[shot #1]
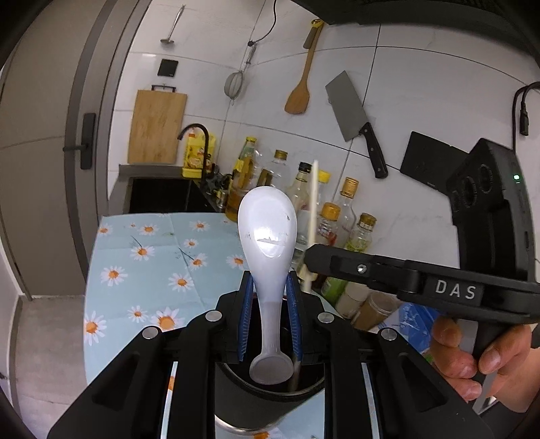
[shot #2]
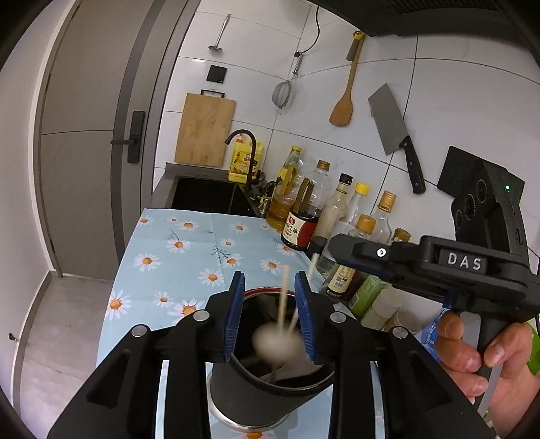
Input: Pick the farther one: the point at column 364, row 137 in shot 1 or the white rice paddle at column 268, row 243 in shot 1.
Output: The point at column 364, row 137 in shot 1
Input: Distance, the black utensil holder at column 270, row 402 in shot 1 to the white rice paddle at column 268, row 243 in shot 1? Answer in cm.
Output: 10.5 centimetres
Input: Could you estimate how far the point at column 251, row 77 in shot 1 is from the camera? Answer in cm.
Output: 77.6 centimetres
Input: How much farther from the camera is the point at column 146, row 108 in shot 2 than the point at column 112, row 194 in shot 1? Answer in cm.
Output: 18.2 centimetres
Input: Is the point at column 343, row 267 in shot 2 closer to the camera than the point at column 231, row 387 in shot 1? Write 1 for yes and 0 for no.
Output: 0
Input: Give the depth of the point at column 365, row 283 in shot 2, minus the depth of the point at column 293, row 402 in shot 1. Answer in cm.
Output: 28.9 centimetres
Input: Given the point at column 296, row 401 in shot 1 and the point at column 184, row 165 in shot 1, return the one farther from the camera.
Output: The point at column 184, row 165 in shot 1
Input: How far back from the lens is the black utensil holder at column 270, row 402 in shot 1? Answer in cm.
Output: 9.9 centimetres
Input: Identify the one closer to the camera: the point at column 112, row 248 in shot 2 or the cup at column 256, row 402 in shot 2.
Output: The cup at column 256, row 402 in shot 2
